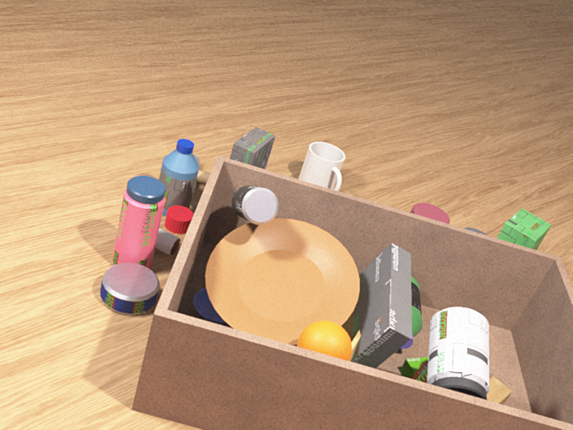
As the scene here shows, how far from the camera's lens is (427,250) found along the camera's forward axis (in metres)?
1.18

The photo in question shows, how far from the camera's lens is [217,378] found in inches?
33.43

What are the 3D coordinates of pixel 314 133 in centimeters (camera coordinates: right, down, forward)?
(6.9, -19.8, 170.2)

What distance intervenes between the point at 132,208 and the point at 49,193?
0.862 feet

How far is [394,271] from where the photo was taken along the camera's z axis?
3.317 feet

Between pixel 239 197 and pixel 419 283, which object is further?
pixel 419 283

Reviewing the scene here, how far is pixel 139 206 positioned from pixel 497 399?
0.61 metres

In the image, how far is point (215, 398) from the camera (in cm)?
86.7

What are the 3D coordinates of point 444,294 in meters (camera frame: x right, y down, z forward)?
(0.278, 0.139, 1.227)

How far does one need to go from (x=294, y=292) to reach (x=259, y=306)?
0.185ft

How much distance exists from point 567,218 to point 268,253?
965 millimetres

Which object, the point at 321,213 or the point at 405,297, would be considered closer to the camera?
the point at 405,297

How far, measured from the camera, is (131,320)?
102.3 centimetres

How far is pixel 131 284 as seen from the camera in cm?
103.5

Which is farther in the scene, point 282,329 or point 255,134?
point 255,134

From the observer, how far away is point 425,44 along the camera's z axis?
257.0 centimetres

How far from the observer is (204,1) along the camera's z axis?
2277mm

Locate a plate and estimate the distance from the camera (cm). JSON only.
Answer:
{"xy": [281, 279], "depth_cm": 102.2}
